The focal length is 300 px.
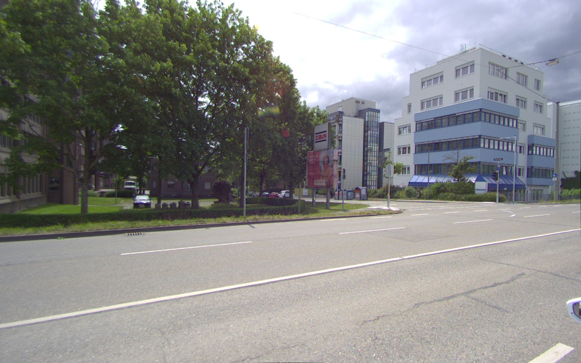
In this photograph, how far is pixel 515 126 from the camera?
47.5 m

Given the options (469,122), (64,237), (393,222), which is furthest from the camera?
(469,122)

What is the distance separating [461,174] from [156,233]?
125 ft

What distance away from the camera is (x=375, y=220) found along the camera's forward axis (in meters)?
12.3

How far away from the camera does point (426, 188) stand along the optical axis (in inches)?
1518

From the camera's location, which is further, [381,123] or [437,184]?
[381,123]

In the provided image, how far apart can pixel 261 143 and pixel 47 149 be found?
11.9m

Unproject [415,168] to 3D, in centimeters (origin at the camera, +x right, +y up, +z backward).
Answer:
(2181, 259, -5285)

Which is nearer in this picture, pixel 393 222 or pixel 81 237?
pixel 81 237

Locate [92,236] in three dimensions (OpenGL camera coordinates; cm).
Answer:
(-568, -143, -845)

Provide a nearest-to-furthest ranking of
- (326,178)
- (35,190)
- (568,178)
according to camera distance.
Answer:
(326,178) < (35,190) < (568,178)

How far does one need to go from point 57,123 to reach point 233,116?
932cm

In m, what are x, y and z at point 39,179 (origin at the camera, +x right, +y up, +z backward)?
(-26.31, 0.45, -30.90)

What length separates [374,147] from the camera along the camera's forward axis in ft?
243

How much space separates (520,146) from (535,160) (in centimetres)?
345

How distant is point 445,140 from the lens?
155ft

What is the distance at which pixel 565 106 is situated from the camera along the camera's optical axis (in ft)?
210

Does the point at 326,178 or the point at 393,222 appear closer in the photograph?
the point at 393,222

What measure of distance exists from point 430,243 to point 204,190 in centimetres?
4828

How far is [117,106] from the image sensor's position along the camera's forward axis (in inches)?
562

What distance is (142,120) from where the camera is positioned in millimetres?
15282

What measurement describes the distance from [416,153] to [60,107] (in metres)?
50.6

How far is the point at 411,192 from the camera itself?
1626 inches
